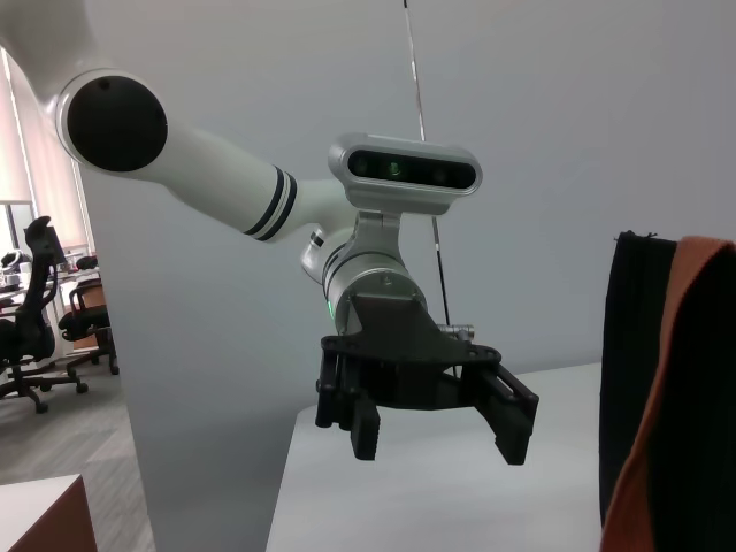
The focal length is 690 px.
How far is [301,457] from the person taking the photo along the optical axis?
688mm

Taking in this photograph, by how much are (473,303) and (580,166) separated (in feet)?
0.67

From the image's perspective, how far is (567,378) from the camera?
81.2 cm

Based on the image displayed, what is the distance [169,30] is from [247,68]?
9.4 centimetres

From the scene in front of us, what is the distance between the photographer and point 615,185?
83.0 cm

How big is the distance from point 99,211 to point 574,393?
574 mm

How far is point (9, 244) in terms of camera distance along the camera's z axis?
479.3 cm

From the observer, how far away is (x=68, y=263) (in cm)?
494.2

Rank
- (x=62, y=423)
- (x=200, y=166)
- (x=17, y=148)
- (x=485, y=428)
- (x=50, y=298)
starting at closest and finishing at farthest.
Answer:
1. (x=200, y=166)
2. (x=485, y=428)
3. (x=62, y=423)
4. (x=50, y=298)
5. (x=17, y=148)

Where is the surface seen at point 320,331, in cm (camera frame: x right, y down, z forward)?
(-6.7, 6.5, 83.8)

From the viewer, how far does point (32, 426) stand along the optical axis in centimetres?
338.5

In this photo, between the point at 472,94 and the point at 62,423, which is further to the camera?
the point at 62,423

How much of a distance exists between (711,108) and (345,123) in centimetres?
42.8

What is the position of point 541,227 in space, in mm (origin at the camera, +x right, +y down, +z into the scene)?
(197, -60, 832)

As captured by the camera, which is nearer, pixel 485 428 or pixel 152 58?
pixel 485 428

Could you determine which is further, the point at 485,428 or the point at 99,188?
the point at 99,188

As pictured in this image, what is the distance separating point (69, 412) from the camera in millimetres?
3538

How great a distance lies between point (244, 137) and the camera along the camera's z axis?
0.80 meters

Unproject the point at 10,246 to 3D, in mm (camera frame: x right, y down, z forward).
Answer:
(-2486, -212, 4794)

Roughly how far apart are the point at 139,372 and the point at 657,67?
0.70 meters

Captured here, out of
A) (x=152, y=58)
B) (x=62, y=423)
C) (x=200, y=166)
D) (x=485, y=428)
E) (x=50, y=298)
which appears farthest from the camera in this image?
(x=50, y=298)

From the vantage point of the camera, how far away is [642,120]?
0.82m

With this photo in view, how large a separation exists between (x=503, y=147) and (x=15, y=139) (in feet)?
16.00
